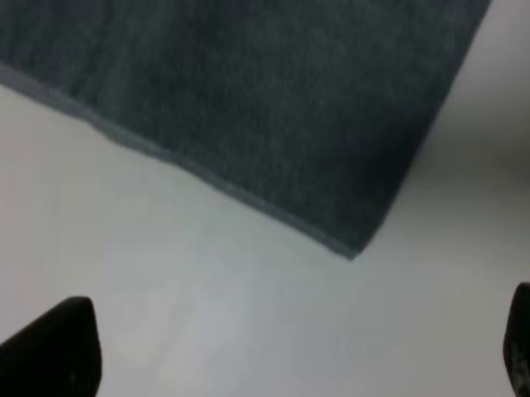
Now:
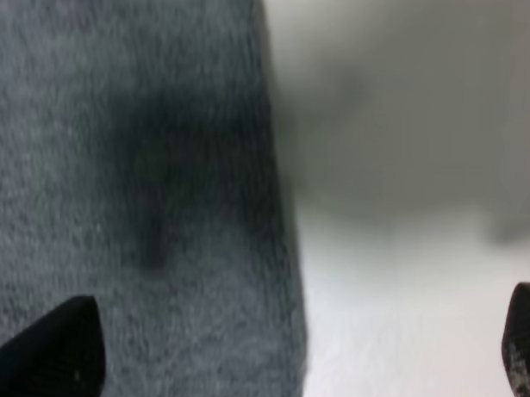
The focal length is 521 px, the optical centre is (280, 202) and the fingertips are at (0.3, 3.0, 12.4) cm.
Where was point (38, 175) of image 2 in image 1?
[313, 59]
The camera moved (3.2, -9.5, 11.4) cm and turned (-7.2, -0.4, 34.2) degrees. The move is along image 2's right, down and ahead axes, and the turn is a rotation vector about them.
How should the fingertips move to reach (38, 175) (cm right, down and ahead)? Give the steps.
Same point in image 1: (313, 59)
Lens distortion: small
With the camera's turn undone = (313, 59) rotated by (7.2, 0.4, -34.2) degrees = (209, -5)
Disparity in y = -5 - 175 = -180 px
Pixels from centre = -5 - 202 = -207 px
Depth = (focal length · move down - pixels from centre · move ahead) / disparity = (521 · (-9.5) - (-207) · 11.4) / (-180) = (-4949.5 - (-2359.8)) / (-180) = -2589.7 / (-180) = 14.4 cm
Right of the camera = (x - centre x) · depth / focal length = (38 - 280) · 14.4 / 521 = -6.7 cm
Down from the camera = (y - centre y) · depth / focal length = (175 - 202) · 14.4 / 521 = -0.7 cm
From the fingertips = (right, down, depth) - fingertips = (-6.7, -0.7, 14.4) - (0.3, 3.0, 12.4) = (-7.0, -3.7, 2.0) cm
Would the fingertips close on that exact spot? no
